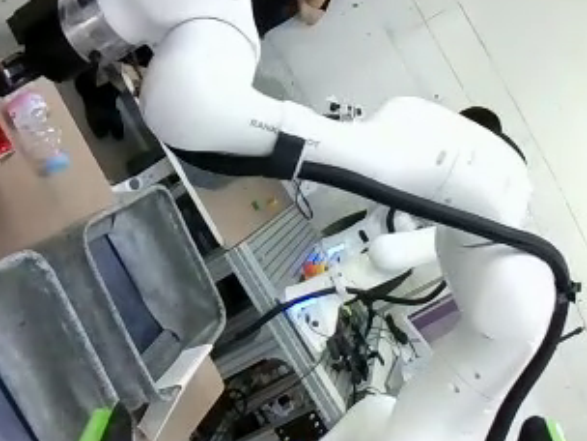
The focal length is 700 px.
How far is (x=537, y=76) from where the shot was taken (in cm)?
314.4

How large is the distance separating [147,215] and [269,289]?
38.92 inches

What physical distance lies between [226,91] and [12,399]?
1.199 feet

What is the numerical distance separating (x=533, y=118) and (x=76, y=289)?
2.866 metres

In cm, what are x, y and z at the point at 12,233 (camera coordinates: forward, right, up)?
(79.0, -33.4, -1.2)

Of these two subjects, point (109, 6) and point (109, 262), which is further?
point (109, 262)

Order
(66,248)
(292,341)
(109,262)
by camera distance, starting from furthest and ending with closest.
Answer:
(292,341) → (109,262) → (66,248)

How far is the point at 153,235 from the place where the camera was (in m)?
0.991

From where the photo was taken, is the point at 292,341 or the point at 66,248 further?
the point at 292,341

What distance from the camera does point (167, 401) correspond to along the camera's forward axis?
0.760m

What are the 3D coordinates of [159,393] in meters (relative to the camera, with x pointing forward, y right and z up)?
(0.743, -0.147, -0.189)

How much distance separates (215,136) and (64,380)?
11.19 inches

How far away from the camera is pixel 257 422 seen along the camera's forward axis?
2180mm

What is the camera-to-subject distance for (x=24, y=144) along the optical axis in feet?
2.963

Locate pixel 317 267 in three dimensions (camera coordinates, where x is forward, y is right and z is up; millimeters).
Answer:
(2189, 76, -147)

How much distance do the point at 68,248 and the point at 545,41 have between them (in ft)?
9.582

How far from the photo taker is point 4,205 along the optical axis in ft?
2.635

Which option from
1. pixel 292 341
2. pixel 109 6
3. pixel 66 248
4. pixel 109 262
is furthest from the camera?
pixel 292 341

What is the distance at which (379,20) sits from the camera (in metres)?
3.229

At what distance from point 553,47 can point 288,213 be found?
163.8cm

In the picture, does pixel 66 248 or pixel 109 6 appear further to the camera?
pixel 66 248

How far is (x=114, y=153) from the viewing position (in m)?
2.969

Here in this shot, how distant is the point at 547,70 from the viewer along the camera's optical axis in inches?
123.20
